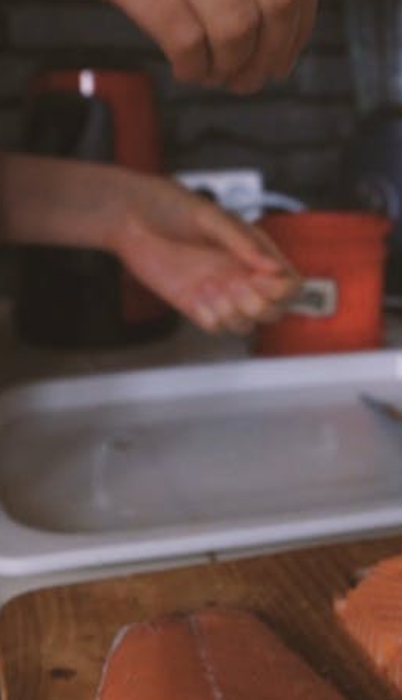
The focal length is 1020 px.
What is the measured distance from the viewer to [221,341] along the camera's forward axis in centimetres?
145

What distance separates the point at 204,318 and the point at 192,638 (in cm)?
43

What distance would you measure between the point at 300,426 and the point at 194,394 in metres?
0.16

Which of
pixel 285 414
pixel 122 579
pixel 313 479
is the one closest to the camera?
pixel 122 579

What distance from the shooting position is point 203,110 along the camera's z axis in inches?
68.9

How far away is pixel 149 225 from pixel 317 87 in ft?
2.63

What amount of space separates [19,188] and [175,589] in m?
0.58

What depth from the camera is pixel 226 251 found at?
1.07m

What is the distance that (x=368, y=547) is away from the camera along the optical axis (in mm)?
801

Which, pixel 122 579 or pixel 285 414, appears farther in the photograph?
pixel 285 414

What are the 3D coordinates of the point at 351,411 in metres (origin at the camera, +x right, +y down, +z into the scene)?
(0.17, 0.07, 1.18)

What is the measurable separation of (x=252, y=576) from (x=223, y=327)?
33cm

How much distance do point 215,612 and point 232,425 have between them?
471mm

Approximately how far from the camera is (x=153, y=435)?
1116mm

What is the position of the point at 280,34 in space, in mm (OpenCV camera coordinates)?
(42, -167, 539)

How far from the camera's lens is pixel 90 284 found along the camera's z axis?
4.41 ft

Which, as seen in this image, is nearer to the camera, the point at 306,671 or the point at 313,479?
the point at 306,671

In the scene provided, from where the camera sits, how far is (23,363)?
1.35 metres

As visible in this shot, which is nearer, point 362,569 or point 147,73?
point 362,569

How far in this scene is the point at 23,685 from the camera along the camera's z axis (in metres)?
0.65

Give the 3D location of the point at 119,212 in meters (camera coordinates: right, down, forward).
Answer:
(-0.09, -0.15, 1.13)

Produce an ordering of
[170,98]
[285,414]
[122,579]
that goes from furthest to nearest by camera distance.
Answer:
[170,98]
[285,414]
[122,579]

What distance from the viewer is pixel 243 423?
115 centimetres
